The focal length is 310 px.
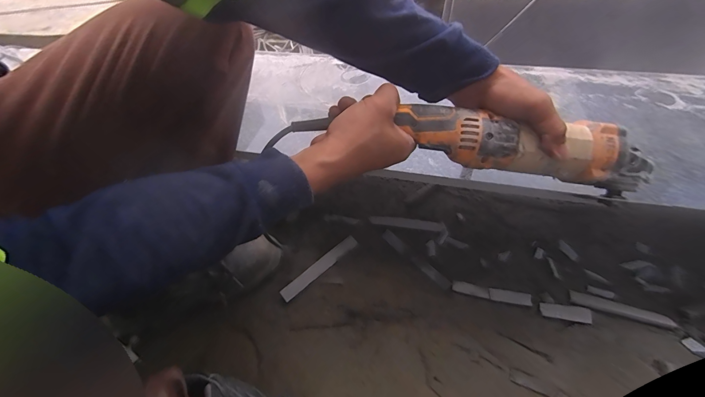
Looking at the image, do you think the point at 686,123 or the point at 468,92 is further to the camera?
the point at 686,123

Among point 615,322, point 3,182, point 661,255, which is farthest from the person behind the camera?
point 661,255

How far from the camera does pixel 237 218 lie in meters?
0.262

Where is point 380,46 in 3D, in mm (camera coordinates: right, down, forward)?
(30, -162, 333)

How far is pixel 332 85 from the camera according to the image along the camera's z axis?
0.671 meters

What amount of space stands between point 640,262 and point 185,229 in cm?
75.1

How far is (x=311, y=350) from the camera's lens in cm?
51.9

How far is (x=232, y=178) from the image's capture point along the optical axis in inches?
10.47

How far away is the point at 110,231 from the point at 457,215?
1.973 feet

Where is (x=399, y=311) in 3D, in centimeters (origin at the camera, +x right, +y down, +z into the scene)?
(8.3, 20.2, 55.4)

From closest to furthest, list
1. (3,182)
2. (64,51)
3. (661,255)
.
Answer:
(3,182) < (64,51) < (661,255)

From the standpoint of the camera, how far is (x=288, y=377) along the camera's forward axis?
0.490 m

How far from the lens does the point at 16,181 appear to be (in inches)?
10.94

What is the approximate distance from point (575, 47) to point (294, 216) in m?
0.998

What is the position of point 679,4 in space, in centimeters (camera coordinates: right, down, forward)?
(84.0, -49.7, 79.9)

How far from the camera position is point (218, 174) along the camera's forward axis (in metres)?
0.269

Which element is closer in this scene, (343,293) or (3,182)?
(3,182)

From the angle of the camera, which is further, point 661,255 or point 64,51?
point 661,255

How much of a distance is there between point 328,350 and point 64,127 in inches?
18.05

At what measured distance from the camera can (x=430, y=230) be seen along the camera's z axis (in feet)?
2.099

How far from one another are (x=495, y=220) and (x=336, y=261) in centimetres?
34.9

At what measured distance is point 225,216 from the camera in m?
0.259

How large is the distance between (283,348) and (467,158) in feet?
1.368
